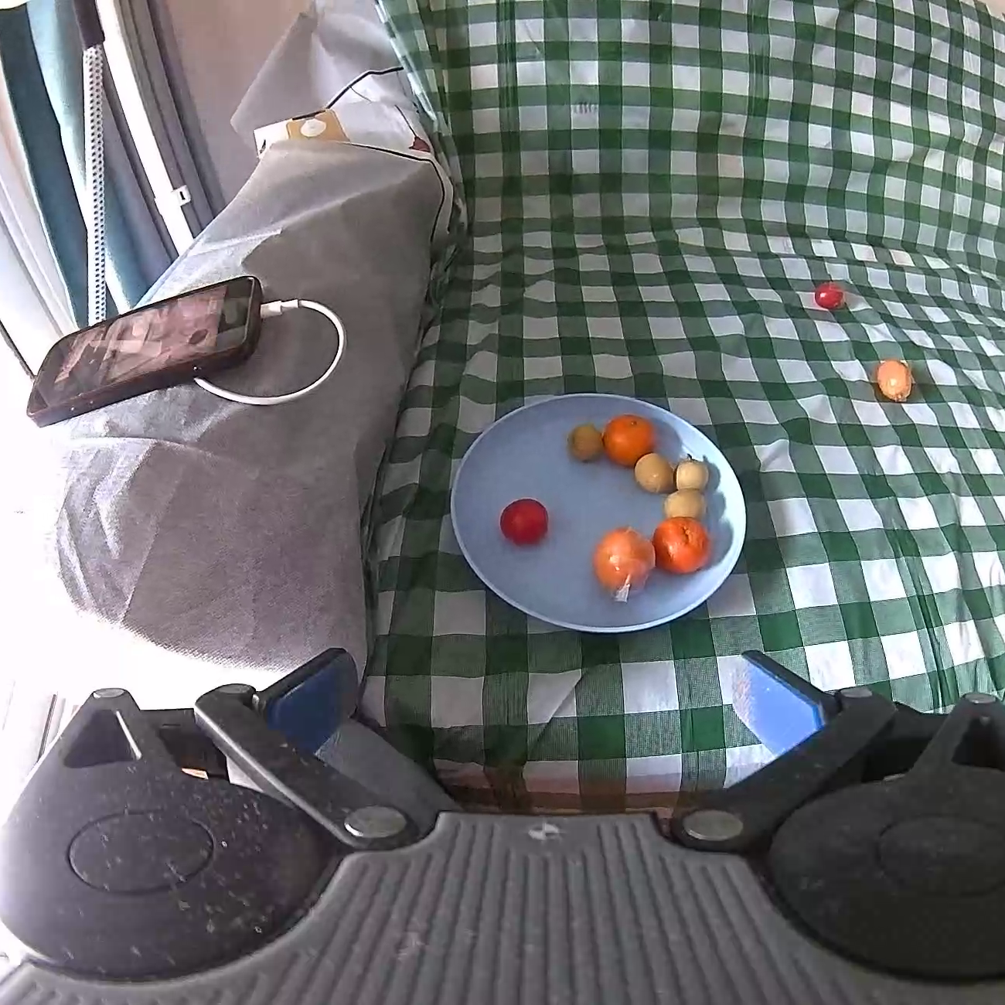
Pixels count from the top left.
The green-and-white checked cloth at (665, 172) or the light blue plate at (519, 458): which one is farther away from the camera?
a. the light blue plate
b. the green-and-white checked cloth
b.

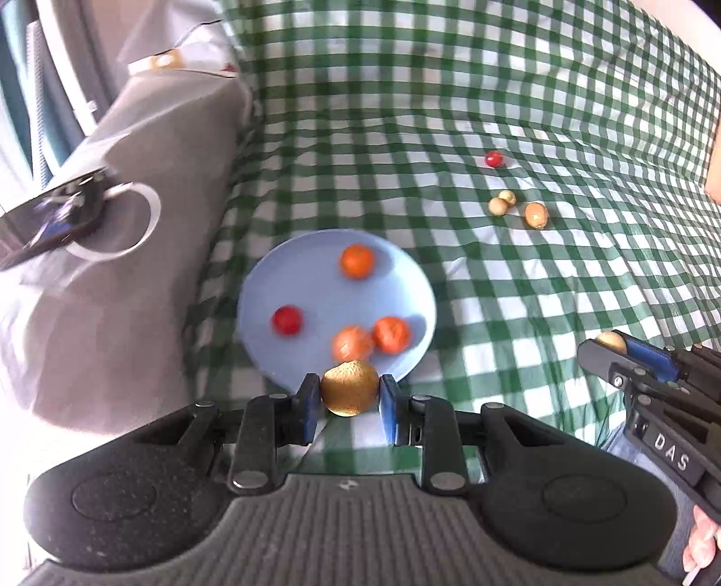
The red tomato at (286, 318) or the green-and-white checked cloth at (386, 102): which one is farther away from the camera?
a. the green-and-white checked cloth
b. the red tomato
a.

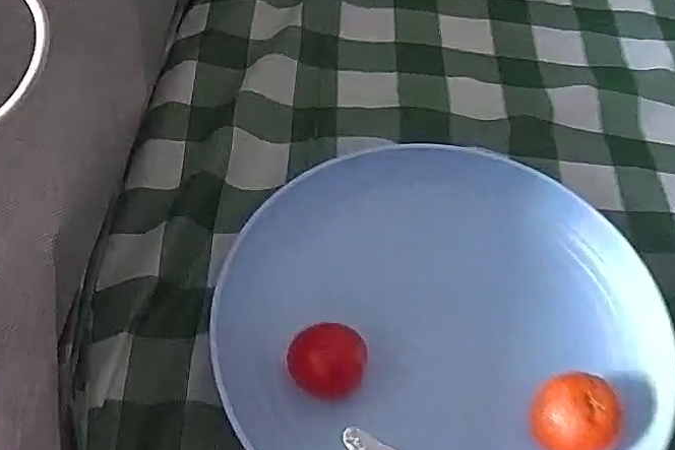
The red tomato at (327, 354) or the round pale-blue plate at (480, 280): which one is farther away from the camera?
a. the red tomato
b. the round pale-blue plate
b.

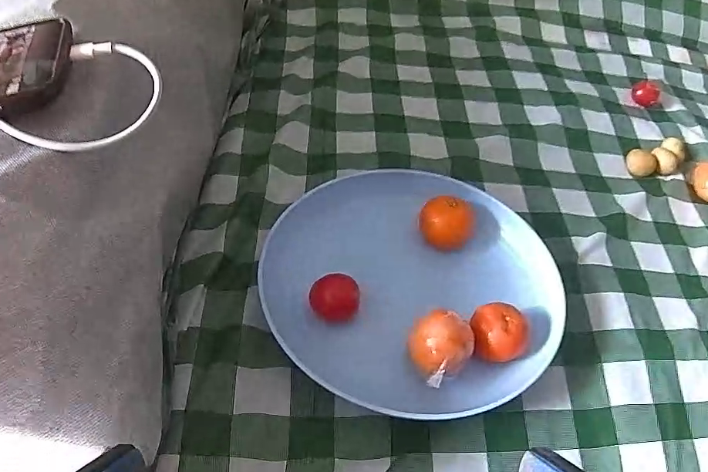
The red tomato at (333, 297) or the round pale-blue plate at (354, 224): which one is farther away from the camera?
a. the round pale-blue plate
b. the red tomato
a.

